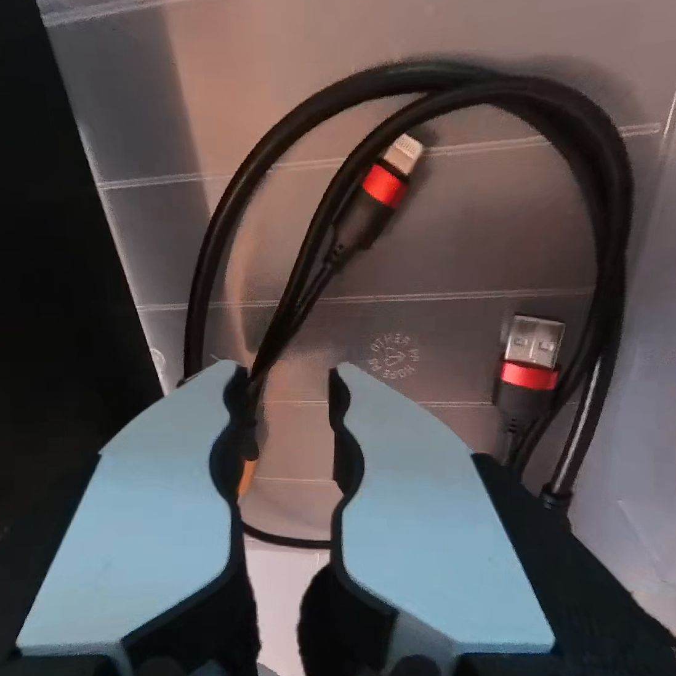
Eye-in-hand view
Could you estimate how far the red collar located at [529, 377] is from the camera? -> ~136 millimetres.
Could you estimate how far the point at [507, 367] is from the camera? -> ~137 millimetres.
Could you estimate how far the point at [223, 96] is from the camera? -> ~120 millimetres.
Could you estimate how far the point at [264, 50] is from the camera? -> ~116 millimetres.
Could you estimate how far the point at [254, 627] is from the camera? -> ~221 millimetres.
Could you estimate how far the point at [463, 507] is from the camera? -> ~81 millimetres.
